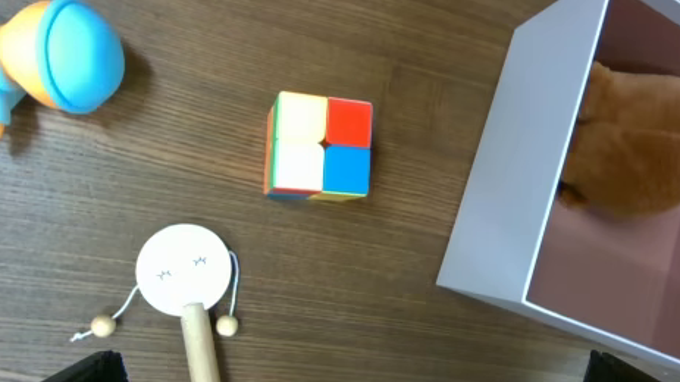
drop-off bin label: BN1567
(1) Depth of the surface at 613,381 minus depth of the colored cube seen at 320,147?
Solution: -165 mm
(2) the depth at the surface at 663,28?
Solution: 280 mm
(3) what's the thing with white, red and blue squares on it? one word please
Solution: cube
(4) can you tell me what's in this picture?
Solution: a small puzzle cube, a white rattle drum with a sleepy face, and a blue and orange toy sit on a wooden surface next to a grey box with something brown and fuzzy inside.
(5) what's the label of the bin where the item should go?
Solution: the drop-off bin label is BN1567.
